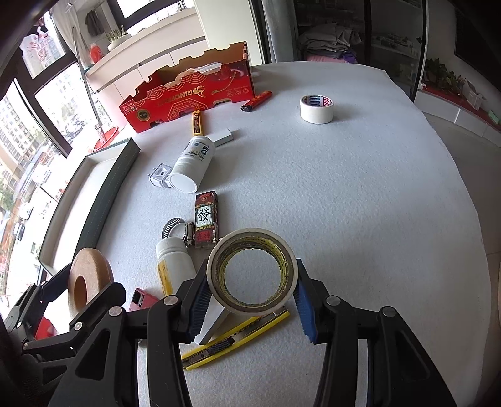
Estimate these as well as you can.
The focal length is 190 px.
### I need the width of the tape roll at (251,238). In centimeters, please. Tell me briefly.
The tape roll at (251,238) has a width of 4.8 centimetres.

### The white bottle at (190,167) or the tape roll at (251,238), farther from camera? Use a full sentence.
From the camera's viewpoint, the farther of the white bottle at (190,167) and the tape roll at (251,238) is the white bottle.

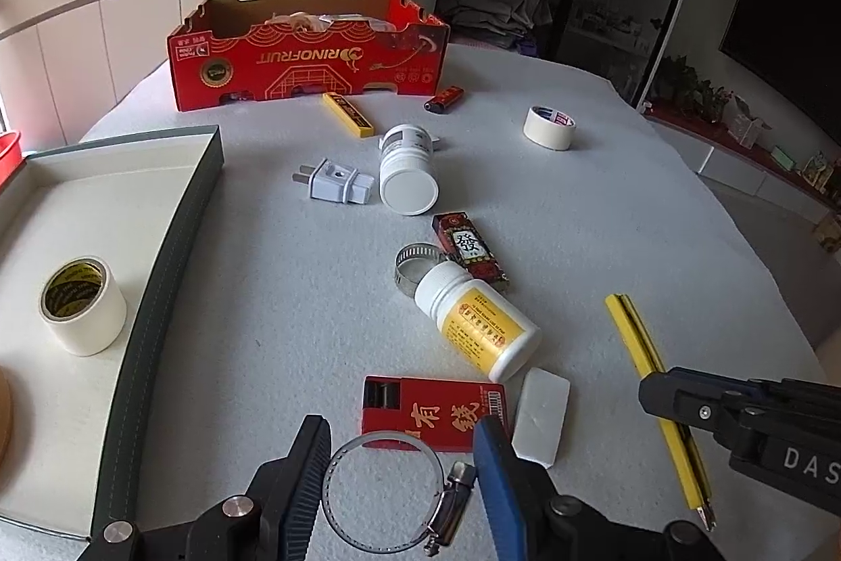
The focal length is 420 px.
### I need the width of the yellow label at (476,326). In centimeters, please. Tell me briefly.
The yellow label at (476,326) has a width of 3.2 centimetres.

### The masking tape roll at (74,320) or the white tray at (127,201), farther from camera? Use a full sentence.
From the camera's viewpoint, the farther of the masking tape roll at (74,320) and the white tray at (127,201) is the white tray.

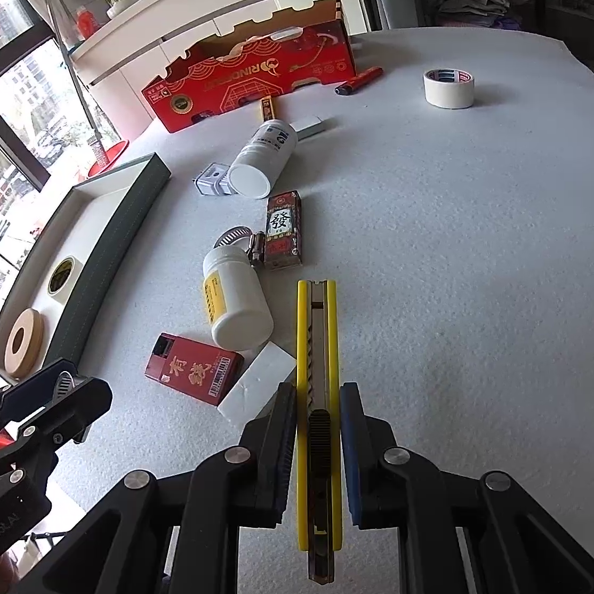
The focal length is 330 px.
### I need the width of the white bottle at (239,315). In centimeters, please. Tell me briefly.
The white bottle at (239,315) has a width of 3.3 centimetres.

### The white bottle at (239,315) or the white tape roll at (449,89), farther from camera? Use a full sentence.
From the camera's viewpoint, the farther of the white bottle at (239,315) and the white tape roll at (449,89) is the white tape roll.

